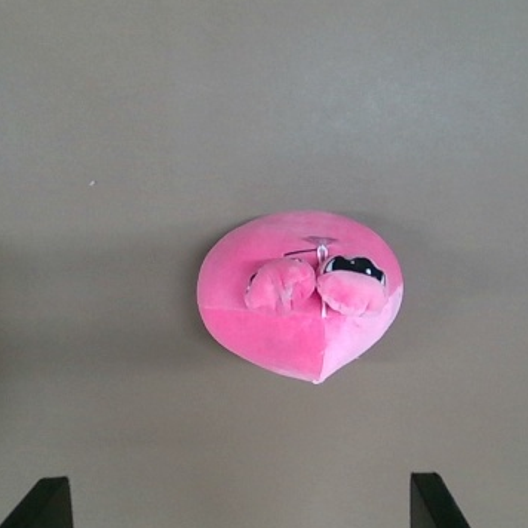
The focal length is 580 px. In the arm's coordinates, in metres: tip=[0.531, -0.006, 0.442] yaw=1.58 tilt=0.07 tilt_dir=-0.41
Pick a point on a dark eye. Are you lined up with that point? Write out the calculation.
Dark eye: at (362, 266)
Going straight down, the gripper lands at: (271, 290)
Error right in the picture ≈ 0.069 m
Error up in the picture ≈ 0.017 m
Picture right, in the arm's axes = (cos(yaw), sin(yaw)) = (cos(1.58), sin(1.58)) = (-0.009, 1.000)
Picture up, in the arm's axes = (-sin(yaw), cos(yaw)) = (-1.000, -0.009)
Move = error right * picture right + error up * picture up = 0.069 * (-0.009, 1.000) + 0.017 * (-1.000, -0.009) = (-0.018, 0.069) m
Goal = tip + move = (0.531, -0.006) + (-0.018, 0.069) = (0.513, 0.063) m
Distance to move = sqrt((-0.018)^2 + 0.069^2) = 0.071 m
Lined up (within 0.02 m)? 0.071 >= 0.02, so no
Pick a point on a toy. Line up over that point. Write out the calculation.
Toy: at (300, 288)
Going straight down, the gripper lands at: (271, 290)
Error right in the picture ≈ 0.021 m
Error up in the picture ≈ 0.002 m
Picture right, in the arm's axes = (cos(yaw), sin(yaw)) = (cos(1.58), sin(1.58)) = (-0.009, 1.000)
Picture up, in the arm's axes = (-sin(yaw), cos(yaw)) = (-1.000, -0.009)
Move = error right * picture right + error up * picture up = 0.021 * (-0.009, 1.000) + 0.002 * (-1.000, -0.009) = (-0.002, 0.021) m
Goal = tip + move = (0.531, -0.006) + (-0.002, 0.021) = (0.529, 0.015) m
Distance to move = sqrt((-0.002)^2 + 0.021^2) = 0.021 m
Lined up already (within 0.02 m)? 0.021 >= 0.02, so no
